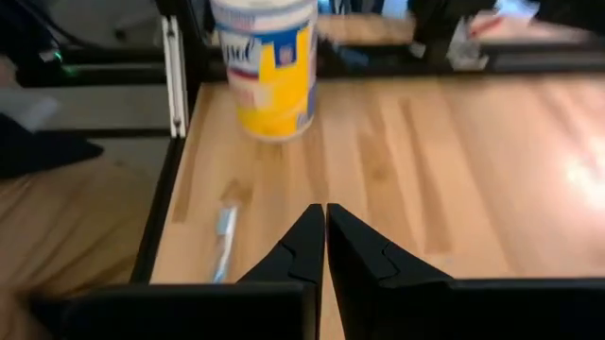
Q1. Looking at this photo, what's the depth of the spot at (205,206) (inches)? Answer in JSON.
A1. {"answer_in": 13.9}

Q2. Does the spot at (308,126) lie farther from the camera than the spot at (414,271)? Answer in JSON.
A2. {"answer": true}

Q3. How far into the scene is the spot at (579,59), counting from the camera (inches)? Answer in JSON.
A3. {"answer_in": 18.9}

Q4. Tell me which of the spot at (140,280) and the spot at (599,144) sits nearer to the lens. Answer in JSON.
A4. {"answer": "spot at (140,280)"}

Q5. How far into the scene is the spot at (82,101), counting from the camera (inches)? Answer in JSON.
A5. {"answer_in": 17.9}

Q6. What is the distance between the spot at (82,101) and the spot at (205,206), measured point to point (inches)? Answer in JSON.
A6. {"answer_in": 10.9}

